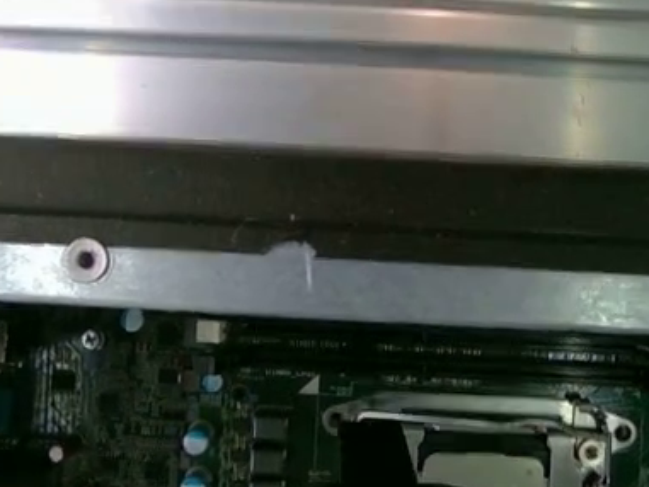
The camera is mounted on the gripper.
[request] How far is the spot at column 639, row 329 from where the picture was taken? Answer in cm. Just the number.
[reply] 7.6
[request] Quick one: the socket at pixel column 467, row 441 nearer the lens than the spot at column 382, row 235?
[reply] no
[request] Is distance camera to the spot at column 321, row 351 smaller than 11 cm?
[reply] no
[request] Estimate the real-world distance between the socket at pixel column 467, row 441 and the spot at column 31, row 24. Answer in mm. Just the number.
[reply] 212
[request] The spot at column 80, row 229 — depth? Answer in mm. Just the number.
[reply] 75
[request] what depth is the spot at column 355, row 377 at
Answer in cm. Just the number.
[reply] 22.5
